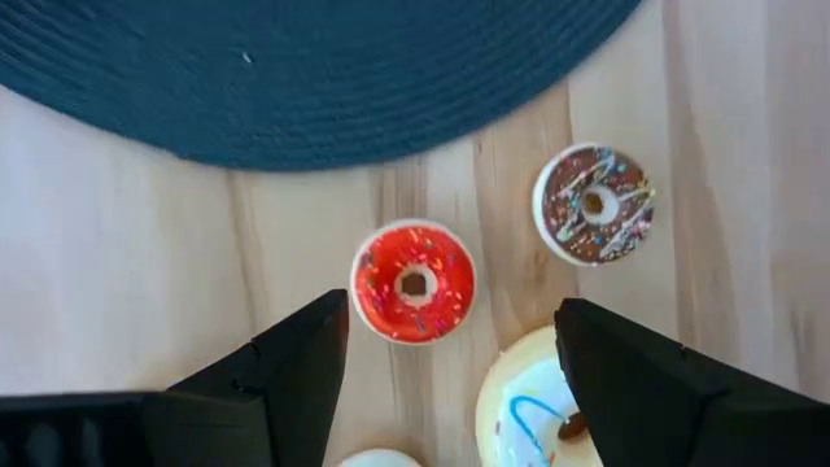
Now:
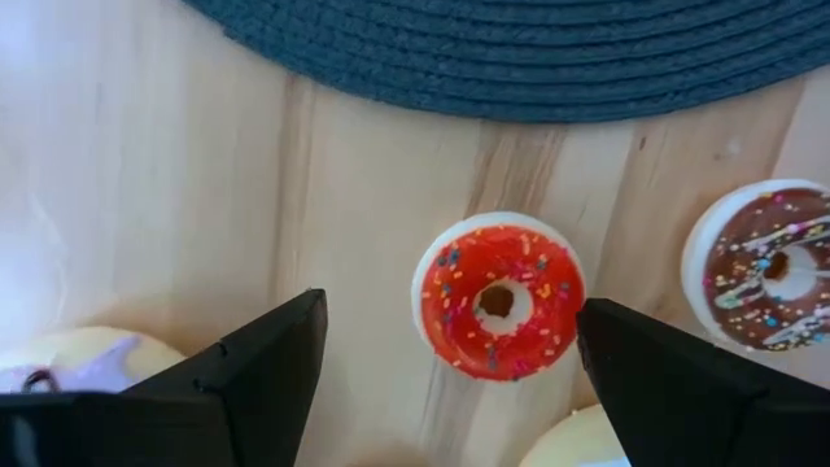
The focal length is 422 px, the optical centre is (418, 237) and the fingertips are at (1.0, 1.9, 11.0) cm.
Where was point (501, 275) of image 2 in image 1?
[405, 262]
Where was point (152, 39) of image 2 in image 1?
[125, 174]
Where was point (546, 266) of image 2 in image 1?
[433, 247]
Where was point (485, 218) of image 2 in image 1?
[385, 228]
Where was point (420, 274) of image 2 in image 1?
[352, 279]
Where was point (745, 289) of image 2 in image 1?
[571, 223]
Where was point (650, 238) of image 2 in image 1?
[509, 211]
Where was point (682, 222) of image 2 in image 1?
[526, 194]
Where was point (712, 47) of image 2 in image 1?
[499, 77]
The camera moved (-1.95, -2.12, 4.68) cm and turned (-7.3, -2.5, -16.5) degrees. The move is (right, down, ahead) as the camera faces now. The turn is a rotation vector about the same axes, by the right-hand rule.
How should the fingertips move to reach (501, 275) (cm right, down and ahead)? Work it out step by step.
In image 1: (405, 262)
Lens distortion: small
Without the rotation = (405, 262) rotated by (7.3, 2.5, 16.5) degrees = (424, 207)
Disparity in x = 424 − 501 = -77 px
Pixels from centre = 424 − 418 = 6 px
Depth = (focal length × move right − pixels from centre × move ahead) / disparity = (422 × (-1.95) − 6 × 4.68) / (-77) = (-822.9 − 28.08) / (-77) = -850.98 / (-77) = 11.1 cm
Right of the camera = (x − centre x) × depth / focal length = (501 − 418) × 11.1 / 422 = 2.2 cm
Down from the camera = (y − centre y) × depth / focal length = (275 − 237) × 11.1 / 422 = 1.0 cm
From the fingertips = (right, down, depth) − fingertips = (2.2, 1.0, 11.1) − (1.0, 1.9, 11.0) = (1.2, -0.9, 0.1) cm
If I closed now, would that point be between the fingertips? yes
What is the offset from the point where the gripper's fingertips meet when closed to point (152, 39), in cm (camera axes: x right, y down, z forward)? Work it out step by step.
In image 1: (125, 174)
Lens distortion: small
Without the rotation = (125, 174) rotated by (7.3, 2.5, 16.5) degrees = (178, 41)
Disparity in x = 178 − 152 = 26 px
Pixels from centre = 178 − 418 = -240 px
Depth = (focal length × move right − pixels from centre × move ahead) / disparity = (422 × (-1.95) − (-240) × 4.68) / 26 = (-822.9 − (-1123.2)) / 26 = 300.3 / 26 = 11.6 cm
Right of the camera = (x − centre x) × depth / focal length = (152 − 418) × 11.6 / 422 = -7.3 cm
Down from the camera = (y − centre y) × depth / focal length = (39 − 237) × 11.6 / 422 = -5.4 cm
From the fingertips = (right, down, depth) − fingertips = (-7.3, -5.4, 11.6) − (1.0, 1.9, 11.0) = (-8.3, -7.3, 0.6) cm
If I closed now, would that point be between the fingertips? no
